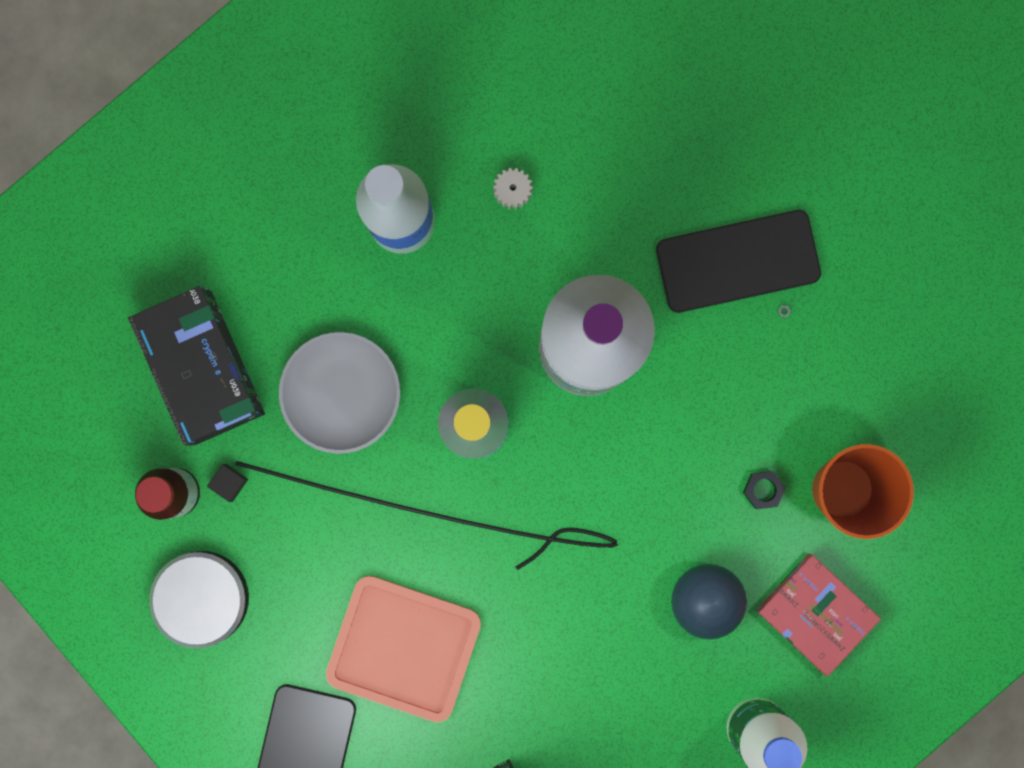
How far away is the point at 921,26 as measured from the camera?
1716 mm

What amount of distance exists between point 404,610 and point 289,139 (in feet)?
1.448

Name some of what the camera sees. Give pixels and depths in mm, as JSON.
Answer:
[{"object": "phone", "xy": [738, 261], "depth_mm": 1700}, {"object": "can", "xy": [199, 599], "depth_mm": 1663}]

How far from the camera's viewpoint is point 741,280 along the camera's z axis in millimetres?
1699

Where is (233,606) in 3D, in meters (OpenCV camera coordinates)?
(-0.247, 0.197, 1.663)

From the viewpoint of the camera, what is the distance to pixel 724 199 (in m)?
1.711

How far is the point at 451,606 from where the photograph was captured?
1.686 meters

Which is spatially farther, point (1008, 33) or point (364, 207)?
point (1008, 33)

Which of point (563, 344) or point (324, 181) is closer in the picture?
point (563, 344)

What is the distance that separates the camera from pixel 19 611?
259.3 centimetres

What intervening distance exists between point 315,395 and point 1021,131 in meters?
0.687

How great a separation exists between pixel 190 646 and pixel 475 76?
0.575 metres

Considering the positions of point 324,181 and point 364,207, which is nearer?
point 364,207

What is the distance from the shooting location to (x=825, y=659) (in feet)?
5.466

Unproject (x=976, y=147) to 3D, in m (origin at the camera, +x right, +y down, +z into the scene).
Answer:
(0.424, -0.216, 1.712)

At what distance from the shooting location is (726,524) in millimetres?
1699

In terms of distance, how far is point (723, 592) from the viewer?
5.359ft

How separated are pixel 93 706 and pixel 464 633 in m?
1.066
